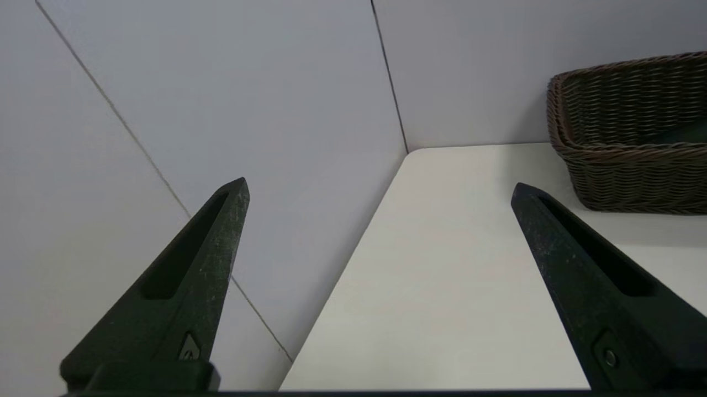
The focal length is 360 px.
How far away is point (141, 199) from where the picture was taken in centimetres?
23.4

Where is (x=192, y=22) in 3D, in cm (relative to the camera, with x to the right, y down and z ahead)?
(-11.9, -13.2, 26.2)

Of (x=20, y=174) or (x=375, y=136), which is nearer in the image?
(x=20, y=174)

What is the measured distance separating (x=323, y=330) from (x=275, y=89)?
25.1cm

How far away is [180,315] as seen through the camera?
71 millimetres

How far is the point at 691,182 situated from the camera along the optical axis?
1.068ft

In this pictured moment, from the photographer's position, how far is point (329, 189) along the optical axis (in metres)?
0.434

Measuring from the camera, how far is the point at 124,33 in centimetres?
22.1

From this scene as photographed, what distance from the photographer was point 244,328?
0.319 meters

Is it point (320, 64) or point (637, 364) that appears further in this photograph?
point (320, 64)

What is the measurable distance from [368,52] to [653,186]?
372 millimetres

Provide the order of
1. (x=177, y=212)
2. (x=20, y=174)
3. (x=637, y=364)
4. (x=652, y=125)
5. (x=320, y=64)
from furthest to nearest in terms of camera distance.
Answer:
(x=652, y=125), (x=320, y=64), (x=177, y=212), (x=20, y=174), (x=637, y=364)

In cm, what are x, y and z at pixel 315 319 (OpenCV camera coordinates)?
(-4.5, 14.0, 41.9)

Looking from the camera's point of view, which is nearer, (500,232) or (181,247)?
(181,247)

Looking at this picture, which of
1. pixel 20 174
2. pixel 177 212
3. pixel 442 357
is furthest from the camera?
pixel 442 357

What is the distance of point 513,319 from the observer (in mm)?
325

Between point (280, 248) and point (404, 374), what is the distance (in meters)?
0.165

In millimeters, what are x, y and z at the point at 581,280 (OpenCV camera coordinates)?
(55, 19, 84)

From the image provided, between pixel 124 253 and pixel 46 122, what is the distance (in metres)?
0.086

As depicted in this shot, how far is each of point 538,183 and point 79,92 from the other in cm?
48.1

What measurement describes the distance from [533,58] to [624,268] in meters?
0.474

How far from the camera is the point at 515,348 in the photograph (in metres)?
0.303

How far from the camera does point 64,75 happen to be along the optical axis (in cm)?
19.5
